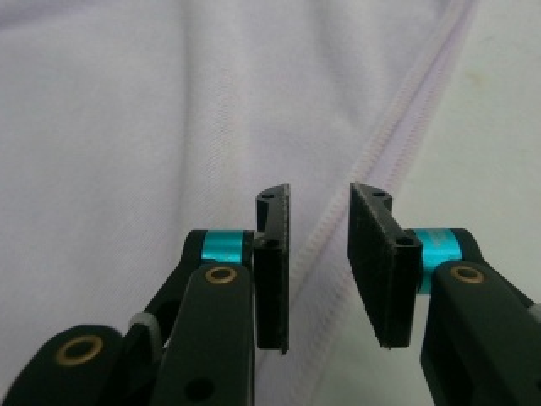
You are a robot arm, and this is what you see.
Has the point at <396, 334> got more than 10 cm of space between it and the camera? (Y/N) N
Is the separation between the point at <484, 224> and the camera under 7 cm? (Y/N) N
How far away does the point at <371, 163> sit from the point where this was shot? In centimeters, please. 15.2 cm
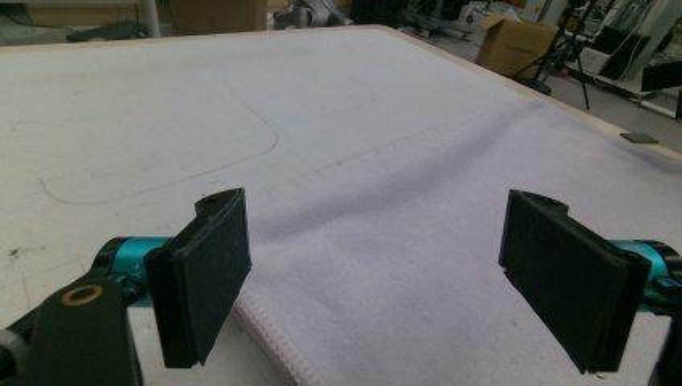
Has the point at <441, 291> got more than 10 cm of space between it and the camera? (Y/N) Y
Is the separation between the point at <640, 271> and the camera under 10 cm? (Y/N) Y
How far away does the point at <644, 140> sit from the point where this was shot? In centimeters, please. 43.5 cm
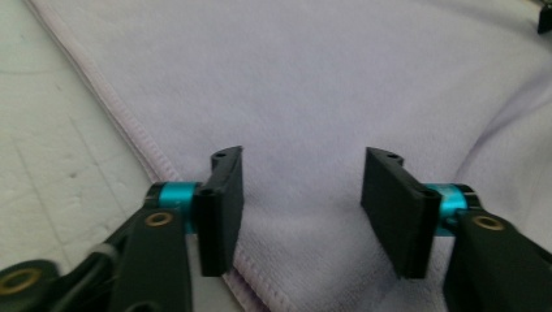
Has the point at <223, 241> got more than 20 cm of space between it and the camera? (Y/N) N
Is the separation between the point at <478, 57> and the camera under 60 cm? (Y/N) Y
How far away does the point at <277, 98> sit from the point where this was shot? In centimeters, please. 14.6 cm
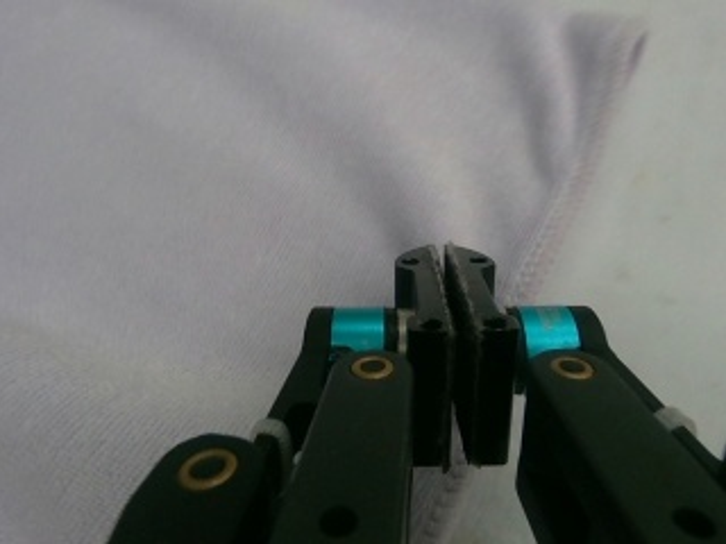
Has the point at <647, 309> got more than 5 cm of space between it and the camera? (Y/N) Y
Is the separation between the point at <46, 304> and the camera under 30 cm? (Y/N) Y
How far away does the point at <622, 150> sit from the point where this was shot? In centimeters, please. 13.6 cm
